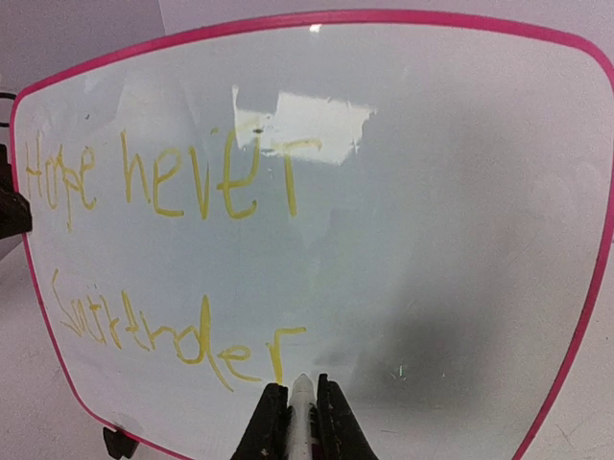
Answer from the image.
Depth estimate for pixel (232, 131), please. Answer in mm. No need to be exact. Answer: 134 mm.
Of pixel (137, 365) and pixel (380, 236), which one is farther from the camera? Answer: My answer is pixel (137, 365).
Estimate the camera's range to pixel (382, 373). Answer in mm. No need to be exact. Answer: Roughly 146 mm from the viewpoint.
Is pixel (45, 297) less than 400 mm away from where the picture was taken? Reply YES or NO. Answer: YES
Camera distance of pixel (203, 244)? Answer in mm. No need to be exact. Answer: 152 mm.
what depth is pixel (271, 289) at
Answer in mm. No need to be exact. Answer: 149 mm.
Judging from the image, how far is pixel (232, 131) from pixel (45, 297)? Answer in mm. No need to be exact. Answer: About 211 mm, straight-line.
